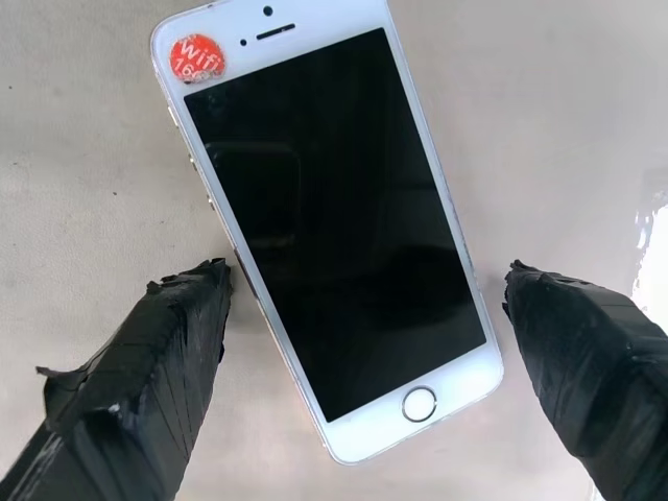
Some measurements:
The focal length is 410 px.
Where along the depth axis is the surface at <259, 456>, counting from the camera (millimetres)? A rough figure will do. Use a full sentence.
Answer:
The surface at <259, 456> lies at roughly 112 mm from the camera.
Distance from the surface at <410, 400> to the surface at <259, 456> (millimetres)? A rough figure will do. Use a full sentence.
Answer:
As the crow flies, the surface at <259, 456> to the surface at <410, 400> is 44 mm.
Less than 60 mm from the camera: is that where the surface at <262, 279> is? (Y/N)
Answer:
N.
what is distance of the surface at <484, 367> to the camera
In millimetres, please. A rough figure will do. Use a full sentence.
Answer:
The camera is separated from the surface at <484, 367> by 110 mm.
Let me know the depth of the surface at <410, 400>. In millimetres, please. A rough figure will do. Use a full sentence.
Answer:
The range from the camera to the surface at <410, 400> is 107 mm.
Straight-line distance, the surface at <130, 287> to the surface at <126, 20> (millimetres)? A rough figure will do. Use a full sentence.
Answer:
A string stretched from the surface at <130, 287> to the surface at <126, 20> would measure 62 mm.
